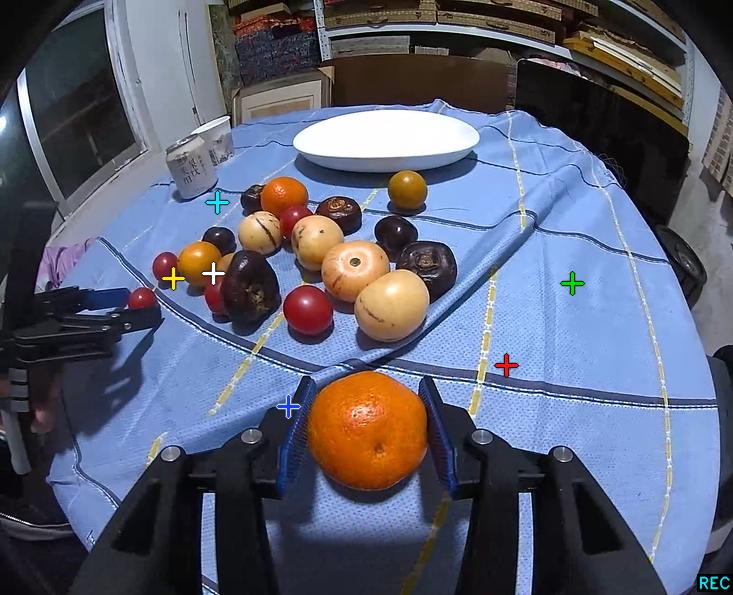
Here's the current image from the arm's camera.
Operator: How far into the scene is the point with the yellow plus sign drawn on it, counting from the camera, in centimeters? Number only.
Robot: 21.9
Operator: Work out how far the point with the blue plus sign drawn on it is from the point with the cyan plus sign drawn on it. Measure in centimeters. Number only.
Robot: 32.7
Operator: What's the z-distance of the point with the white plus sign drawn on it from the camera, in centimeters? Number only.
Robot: 20.0
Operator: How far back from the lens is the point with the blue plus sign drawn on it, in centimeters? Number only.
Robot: 9.0
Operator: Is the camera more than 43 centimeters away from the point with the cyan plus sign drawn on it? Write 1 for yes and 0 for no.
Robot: 0
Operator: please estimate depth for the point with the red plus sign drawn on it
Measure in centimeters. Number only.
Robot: 15.0
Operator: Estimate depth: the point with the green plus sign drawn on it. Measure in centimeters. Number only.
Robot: 18.2
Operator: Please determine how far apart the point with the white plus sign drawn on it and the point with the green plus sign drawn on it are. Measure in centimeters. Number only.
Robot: 28.7
